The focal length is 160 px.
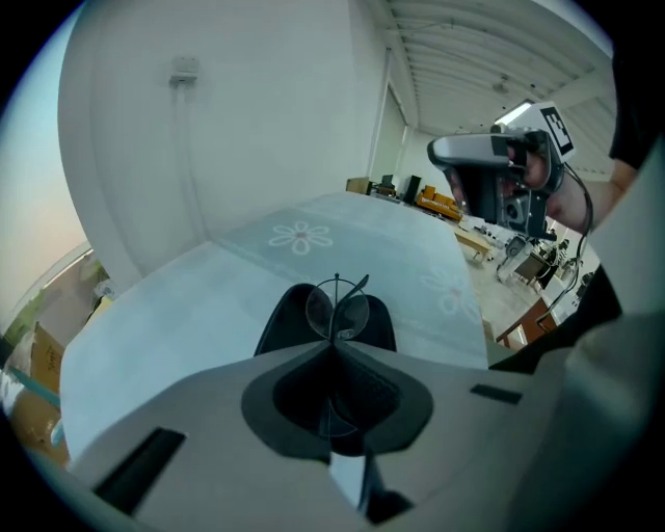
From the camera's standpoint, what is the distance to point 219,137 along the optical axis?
38.7cm

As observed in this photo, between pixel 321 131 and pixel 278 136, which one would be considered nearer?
pixel 278 136

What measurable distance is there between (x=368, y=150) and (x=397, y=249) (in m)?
1.77

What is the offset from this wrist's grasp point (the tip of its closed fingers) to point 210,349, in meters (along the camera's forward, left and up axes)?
(0.037, 0.156, -0.049)

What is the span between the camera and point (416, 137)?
390.9 centimetres

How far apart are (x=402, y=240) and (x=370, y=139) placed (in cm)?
172.7

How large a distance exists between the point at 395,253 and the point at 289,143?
2.504 feet

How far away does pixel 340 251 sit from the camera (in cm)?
33.4

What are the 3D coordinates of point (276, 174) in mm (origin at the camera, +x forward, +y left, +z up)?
(695, 282, 455)

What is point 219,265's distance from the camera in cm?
25.9

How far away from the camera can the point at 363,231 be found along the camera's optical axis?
42.7 cm

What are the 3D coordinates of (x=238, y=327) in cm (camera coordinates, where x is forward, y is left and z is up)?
(17.6, 12.2, -8.2)

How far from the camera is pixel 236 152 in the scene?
1.545 ft

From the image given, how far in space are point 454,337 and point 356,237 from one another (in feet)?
0.98

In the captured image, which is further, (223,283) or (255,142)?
(255,142)

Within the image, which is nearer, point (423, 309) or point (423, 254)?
point (423, 309)

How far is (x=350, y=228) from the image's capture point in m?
0.43

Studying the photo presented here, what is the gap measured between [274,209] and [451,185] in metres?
0.81

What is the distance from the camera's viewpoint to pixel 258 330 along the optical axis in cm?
17.8

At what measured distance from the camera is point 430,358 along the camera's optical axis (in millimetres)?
166

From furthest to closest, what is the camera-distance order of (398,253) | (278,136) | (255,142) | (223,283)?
1. (278,136)
2. (255,142)
3. (398,253)
4. (223,283)

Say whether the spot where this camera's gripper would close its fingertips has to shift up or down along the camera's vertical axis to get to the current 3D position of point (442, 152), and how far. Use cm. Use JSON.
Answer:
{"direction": "up", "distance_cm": 15.6}

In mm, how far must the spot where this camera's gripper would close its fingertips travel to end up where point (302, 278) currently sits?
164

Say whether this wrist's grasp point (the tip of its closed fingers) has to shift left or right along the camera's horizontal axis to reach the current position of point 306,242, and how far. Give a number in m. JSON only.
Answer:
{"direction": "left", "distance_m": 0.070}

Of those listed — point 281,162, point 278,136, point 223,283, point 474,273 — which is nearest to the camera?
point 223,283

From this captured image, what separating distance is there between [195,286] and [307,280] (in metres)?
0.19

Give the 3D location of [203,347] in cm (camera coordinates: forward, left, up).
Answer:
(14.6, 16.0, -10.2)
